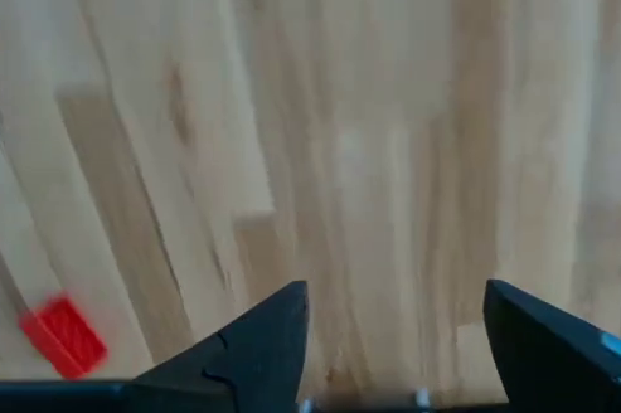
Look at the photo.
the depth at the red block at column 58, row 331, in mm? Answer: 330 millimeters
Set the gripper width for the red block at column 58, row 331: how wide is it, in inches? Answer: 1.7 inches
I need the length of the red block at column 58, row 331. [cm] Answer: 6.4 centimeters
